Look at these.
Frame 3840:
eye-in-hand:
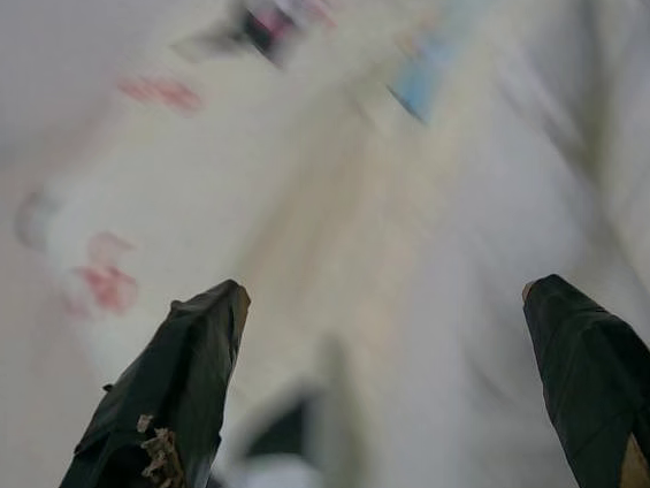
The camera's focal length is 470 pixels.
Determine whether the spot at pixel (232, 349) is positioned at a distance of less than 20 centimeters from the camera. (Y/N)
Y
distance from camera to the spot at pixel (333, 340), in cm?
18.2 centimeters
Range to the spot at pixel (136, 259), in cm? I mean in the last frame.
25.9 centimeters
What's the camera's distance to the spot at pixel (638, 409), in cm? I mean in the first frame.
6.4 centimeters
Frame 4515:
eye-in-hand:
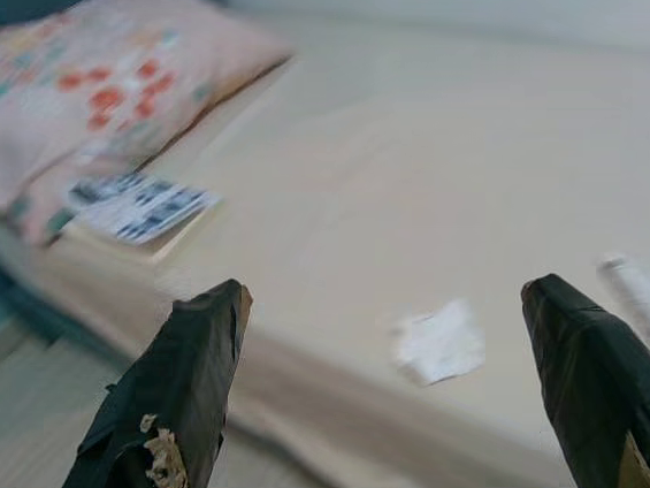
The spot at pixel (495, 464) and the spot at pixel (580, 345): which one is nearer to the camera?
the spot at pixel (580, 345)
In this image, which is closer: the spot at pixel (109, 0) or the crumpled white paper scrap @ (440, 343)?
the crumpled white paper scrap @ (440, 343)
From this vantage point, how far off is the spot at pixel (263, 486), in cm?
81.8 centimeters
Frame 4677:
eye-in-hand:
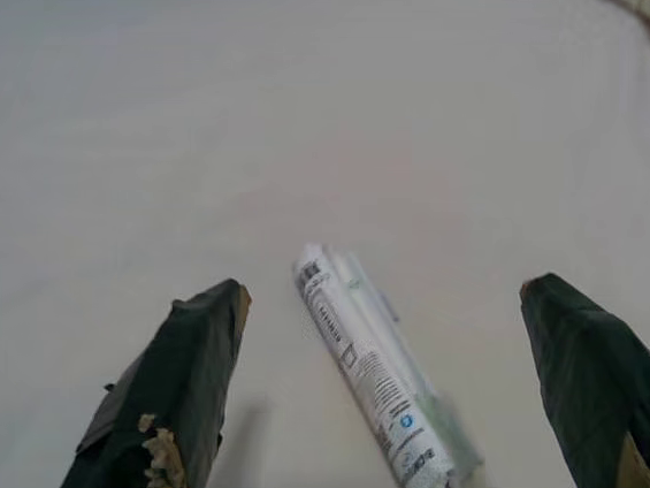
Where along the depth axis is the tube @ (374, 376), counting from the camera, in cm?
18.1 centimeters
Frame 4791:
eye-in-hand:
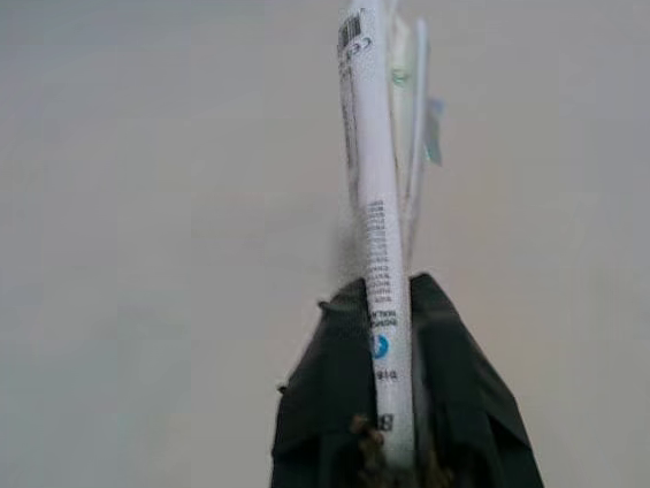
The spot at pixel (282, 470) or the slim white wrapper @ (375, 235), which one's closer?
the spot at pixel (282, 470)
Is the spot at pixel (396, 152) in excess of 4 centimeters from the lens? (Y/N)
Y
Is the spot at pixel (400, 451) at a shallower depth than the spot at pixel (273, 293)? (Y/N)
Y
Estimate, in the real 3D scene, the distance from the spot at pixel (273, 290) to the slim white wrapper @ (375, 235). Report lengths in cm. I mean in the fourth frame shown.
12.6 centimeters
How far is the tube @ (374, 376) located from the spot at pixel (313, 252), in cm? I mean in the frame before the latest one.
7.1 centimeters
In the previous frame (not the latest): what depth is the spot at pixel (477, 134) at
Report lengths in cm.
34.4 centimeters
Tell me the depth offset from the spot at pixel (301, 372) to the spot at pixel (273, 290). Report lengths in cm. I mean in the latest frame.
14.0 centimeters
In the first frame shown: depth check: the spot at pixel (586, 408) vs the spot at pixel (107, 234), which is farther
the spot at pixel (107, 234)
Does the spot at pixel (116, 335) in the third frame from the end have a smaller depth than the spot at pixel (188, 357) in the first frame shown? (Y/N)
N
